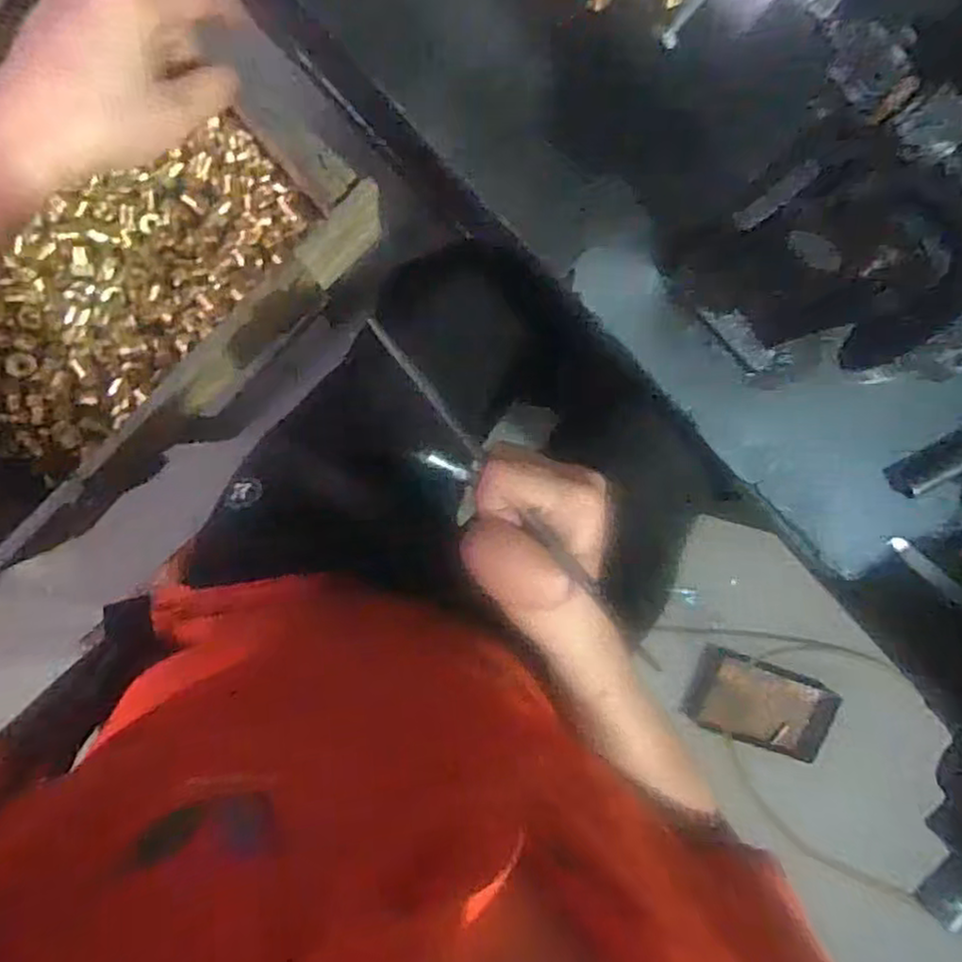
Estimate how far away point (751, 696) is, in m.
1.092
